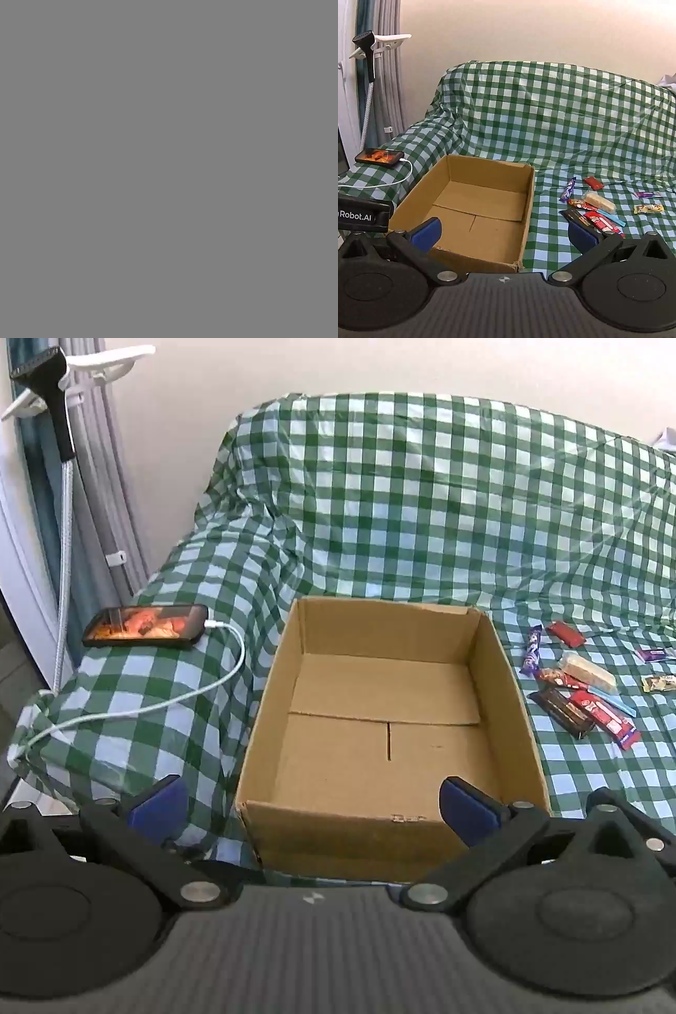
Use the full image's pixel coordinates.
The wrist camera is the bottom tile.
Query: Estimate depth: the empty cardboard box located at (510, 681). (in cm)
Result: Its depth is about 41.5 cm.
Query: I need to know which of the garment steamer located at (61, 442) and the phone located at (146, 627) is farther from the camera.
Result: The more distant is the garment steamer.
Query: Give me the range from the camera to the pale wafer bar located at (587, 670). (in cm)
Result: 57.0 cm, roughly.
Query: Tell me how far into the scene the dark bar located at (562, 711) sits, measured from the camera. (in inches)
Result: It's about 20.4 in away.
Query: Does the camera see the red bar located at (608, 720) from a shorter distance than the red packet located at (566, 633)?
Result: yes
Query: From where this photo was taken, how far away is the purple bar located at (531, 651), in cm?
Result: The depth is 61.7 cm.
